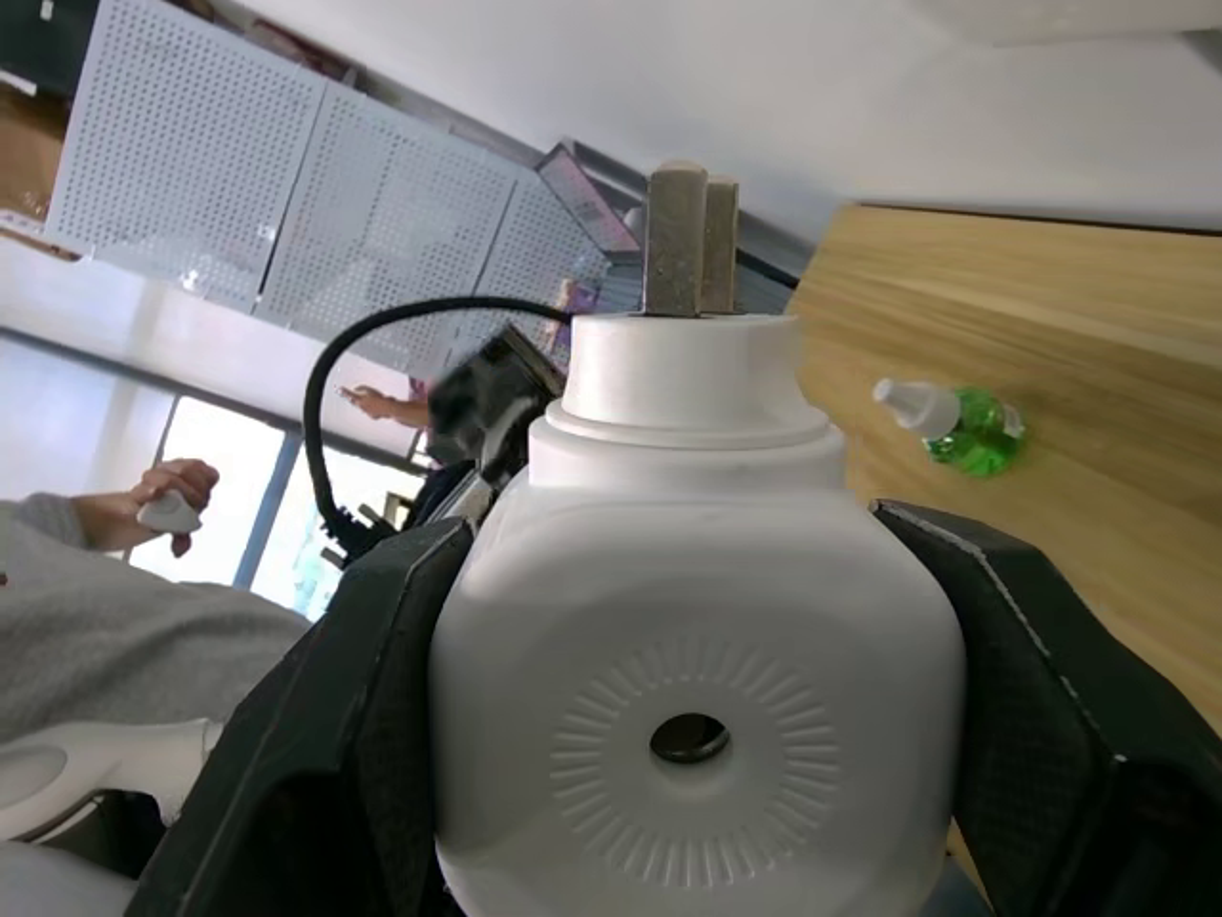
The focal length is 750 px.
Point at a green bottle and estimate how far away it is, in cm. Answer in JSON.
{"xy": [969, 430], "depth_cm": 38.9}
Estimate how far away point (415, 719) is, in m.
0.07
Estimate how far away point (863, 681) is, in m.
0.07
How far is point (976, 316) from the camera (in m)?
0.47
